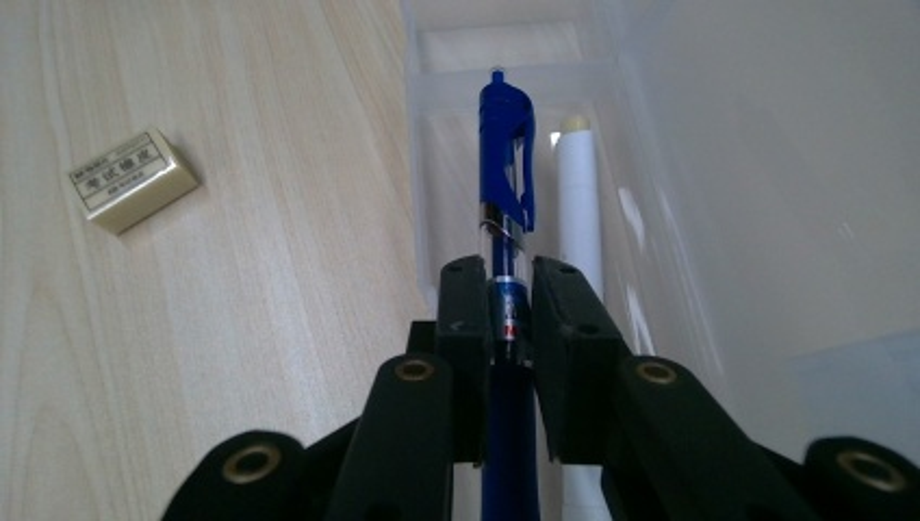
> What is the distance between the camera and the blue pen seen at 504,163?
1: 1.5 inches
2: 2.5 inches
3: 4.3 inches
3
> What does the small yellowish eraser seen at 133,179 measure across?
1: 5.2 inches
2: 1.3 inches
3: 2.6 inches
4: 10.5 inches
2
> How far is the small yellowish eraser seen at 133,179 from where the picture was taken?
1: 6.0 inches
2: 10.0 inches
1
